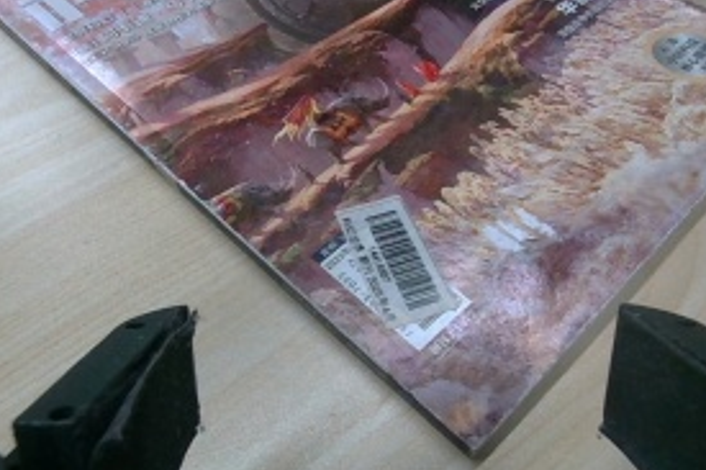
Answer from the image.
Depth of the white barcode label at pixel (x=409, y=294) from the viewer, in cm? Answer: I'd say 15.0 cm.
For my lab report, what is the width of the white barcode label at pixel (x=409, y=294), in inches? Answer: Somewhere near 0.8 in.
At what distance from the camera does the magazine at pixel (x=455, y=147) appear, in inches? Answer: 6.8 in from the camera.
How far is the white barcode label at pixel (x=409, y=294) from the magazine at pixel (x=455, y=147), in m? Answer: Just about 0.053 m.
